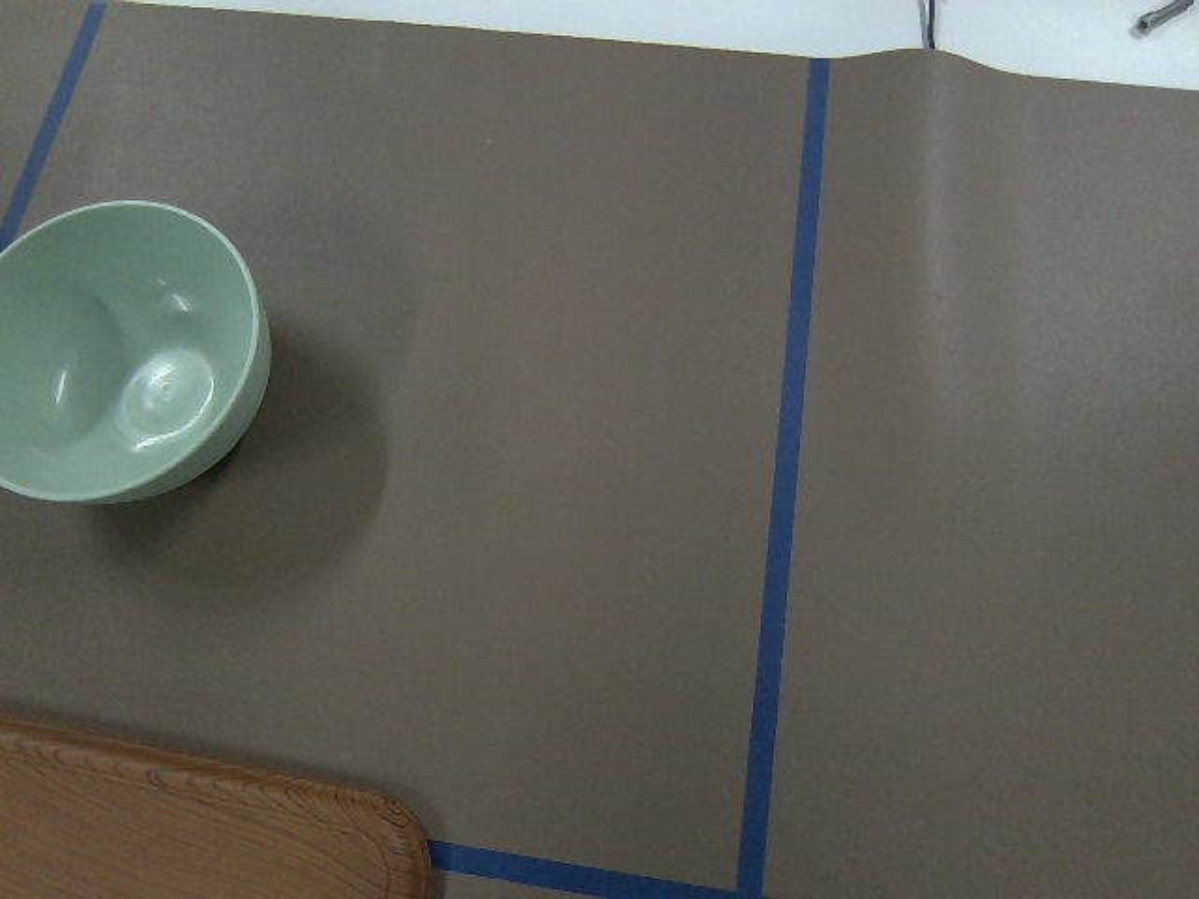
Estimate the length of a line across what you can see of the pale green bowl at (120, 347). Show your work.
True size ≈ 13.1 cm
Opposite edges: (135, 201), (135, 501)
Size in the image = 501 - 201 = 300 px
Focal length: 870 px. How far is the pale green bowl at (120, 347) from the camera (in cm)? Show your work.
Depth = focal length * true size / size in the image = 870 * 13.1 / 300 = 38.0 cm
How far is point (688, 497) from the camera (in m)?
0.378
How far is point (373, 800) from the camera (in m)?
0.339
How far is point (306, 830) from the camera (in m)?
0.333
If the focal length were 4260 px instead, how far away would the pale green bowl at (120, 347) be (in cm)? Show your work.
Depth = focal length * true size / size in the image = 4260 * 13.1 / 300 = 186.0 cm
